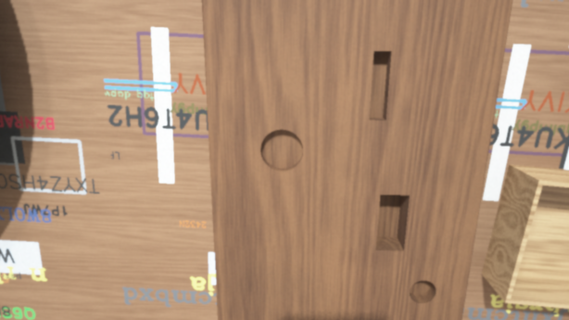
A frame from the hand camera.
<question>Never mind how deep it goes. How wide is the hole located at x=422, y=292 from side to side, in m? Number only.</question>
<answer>0.010</answer>
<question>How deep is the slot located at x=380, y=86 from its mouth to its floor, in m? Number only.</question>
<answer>0.006</answer>
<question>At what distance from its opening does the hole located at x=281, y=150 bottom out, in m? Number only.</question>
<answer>0.003</answer>
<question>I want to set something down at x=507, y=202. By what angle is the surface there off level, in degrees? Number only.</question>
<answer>90</answer>
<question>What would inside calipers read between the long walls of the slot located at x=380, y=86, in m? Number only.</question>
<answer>0.005</answer>
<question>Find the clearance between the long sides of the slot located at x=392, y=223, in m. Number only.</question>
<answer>0.010</answer>
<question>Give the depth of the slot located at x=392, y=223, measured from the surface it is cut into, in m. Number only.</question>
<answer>0.011</answer>
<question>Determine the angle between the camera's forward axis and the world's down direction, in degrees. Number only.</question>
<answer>15</answer>
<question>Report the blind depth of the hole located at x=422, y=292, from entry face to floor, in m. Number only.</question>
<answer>0.005</answer>
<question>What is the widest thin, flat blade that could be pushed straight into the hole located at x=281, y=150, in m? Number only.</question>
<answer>0.014</answer>
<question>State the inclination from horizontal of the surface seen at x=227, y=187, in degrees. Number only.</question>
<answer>0</answer>
